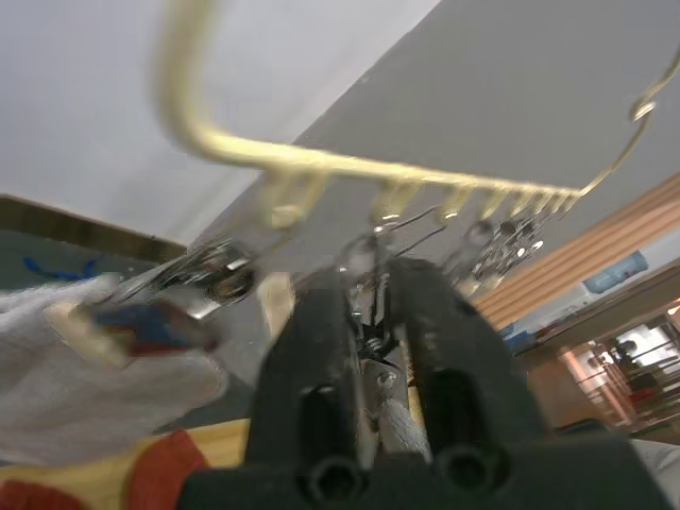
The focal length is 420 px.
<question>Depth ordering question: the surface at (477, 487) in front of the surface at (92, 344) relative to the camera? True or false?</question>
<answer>True.</answer>
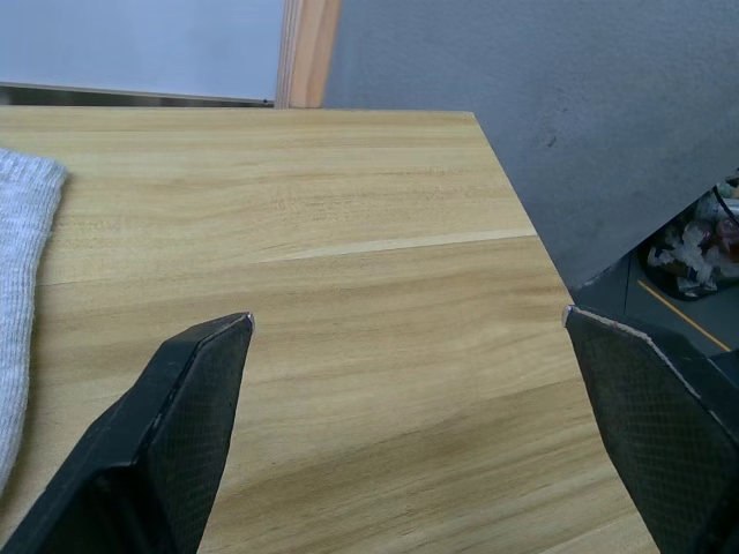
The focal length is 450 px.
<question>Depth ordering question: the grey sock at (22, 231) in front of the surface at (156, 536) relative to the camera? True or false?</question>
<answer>False.</answer>
